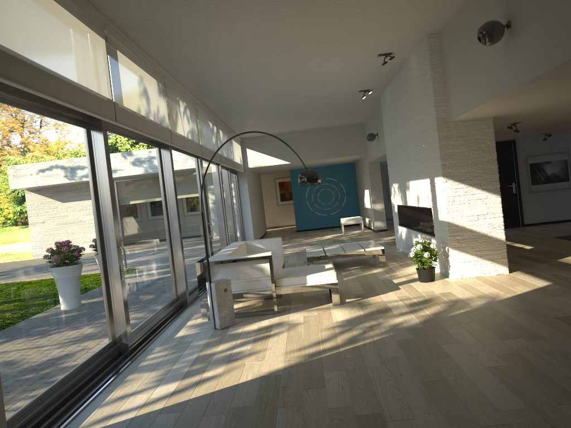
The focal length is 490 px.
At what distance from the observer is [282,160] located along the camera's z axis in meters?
13.9

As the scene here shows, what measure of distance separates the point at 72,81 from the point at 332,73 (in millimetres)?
4661

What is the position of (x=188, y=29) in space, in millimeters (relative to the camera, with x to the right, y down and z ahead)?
(-977, -1802, 4993)

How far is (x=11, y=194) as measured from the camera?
3156 mm

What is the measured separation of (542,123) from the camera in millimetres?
7784

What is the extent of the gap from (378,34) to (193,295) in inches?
160

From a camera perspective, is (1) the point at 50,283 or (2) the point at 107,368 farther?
(2) the point at 107,368

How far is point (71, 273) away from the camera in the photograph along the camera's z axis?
383 centimetres

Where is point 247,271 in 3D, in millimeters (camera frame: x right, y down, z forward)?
(-416, 709, 5470)

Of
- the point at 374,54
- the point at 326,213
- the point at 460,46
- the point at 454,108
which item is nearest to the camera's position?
the point at 460,46

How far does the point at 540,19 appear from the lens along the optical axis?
365 cm

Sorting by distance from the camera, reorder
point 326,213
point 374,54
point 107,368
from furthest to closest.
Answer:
point 326,213, point 374,54, point 107,368

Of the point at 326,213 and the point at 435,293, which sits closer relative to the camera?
the point at 435,293

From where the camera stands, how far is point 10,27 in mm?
2917

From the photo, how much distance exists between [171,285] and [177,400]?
3.00 m

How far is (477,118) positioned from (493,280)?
6.48 ft

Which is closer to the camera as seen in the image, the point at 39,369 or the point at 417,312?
the point at 39,369

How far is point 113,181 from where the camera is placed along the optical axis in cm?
465

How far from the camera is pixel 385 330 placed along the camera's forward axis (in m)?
4.32

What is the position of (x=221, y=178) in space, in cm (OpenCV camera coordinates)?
(-131, -60, 1005)

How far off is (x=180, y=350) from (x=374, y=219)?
33.1 feet

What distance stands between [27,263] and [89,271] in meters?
0.91

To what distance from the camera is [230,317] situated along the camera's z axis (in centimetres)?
506
